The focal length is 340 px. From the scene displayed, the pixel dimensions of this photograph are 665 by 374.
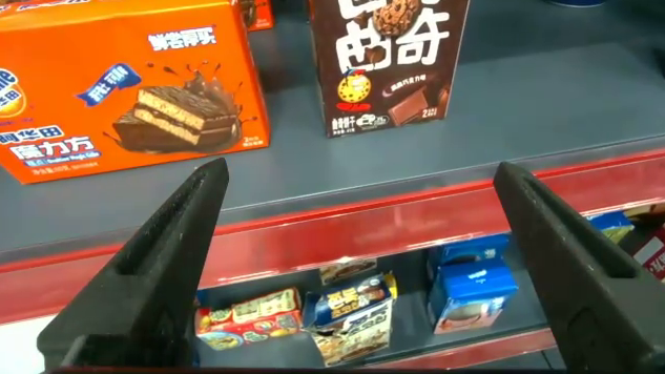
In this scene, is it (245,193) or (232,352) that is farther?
(232,352)

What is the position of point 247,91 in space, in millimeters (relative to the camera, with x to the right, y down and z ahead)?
(-53, -59, 213)

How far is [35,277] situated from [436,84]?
28.6 centimetres

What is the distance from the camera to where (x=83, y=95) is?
202 millimetres

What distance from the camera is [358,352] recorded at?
52.8 centimetres

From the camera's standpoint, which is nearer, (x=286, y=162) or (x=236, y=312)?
(x=286, y=162)

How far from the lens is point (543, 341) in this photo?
59.2 cm

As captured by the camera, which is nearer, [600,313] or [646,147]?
[600,313]

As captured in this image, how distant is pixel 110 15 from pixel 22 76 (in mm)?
67

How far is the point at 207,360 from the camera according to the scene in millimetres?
565

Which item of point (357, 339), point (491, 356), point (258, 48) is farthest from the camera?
point (491, 356)

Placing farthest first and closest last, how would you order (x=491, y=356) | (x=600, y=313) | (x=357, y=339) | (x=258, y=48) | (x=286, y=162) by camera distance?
(x=491, y=356), (x=357, y=339), (x=258, y=48), (x=286, y=162), (x=600, y=313)

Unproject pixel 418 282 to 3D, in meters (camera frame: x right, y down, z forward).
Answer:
(0.157, 0.172, 0.617)

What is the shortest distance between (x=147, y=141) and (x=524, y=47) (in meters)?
0.337

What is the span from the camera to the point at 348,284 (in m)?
0.473

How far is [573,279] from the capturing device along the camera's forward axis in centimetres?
8.2

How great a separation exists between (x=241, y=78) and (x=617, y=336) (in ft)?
0.662

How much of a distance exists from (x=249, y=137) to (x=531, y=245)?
0.191 meters

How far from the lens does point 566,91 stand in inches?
10.85

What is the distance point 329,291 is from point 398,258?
0.220 m

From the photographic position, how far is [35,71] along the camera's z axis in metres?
0.189

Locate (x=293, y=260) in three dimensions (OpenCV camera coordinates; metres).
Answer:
(-0.025, 0.048, 0.225)

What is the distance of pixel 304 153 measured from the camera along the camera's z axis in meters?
0.247
